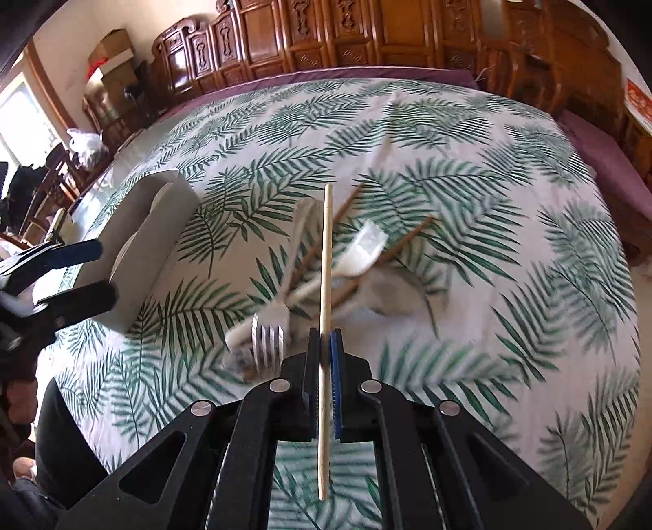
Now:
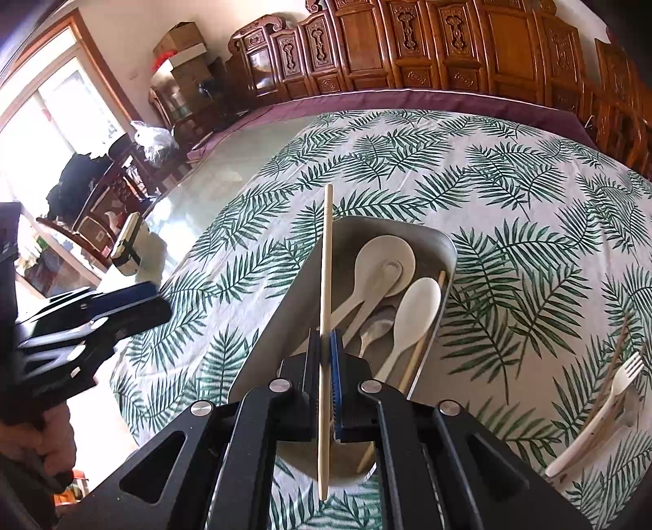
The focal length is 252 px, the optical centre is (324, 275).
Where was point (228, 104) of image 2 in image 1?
[150, 105]
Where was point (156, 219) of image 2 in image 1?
[79, 210]
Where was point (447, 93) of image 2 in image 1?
[336, 69]
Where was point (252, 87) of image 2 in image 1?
[171, 86]
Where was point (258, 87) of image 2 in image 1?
[175, 86]
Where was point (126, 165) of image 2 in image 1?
[63, 172]
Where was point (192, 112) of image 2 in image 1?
[119, 115]
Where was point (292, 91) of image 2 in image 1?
[204, 87]
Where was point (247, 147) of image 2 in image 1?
[142, 144]
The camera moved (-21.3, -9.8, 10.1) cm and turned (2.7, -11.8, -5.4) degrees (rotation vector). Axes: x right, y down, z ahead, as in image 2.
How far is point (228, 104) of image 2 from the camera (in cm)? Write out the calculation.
Same point in image 1: (150, 105)
Lens distortion: too large to triangulate
Estimated depth ≈ 138.6 cm
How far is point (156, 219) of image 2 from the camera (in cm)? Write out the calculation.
Same point in image 1: (79, 210)
Lens distortion: too large to triangulate
Estimated depth ≈ 57.4 cm
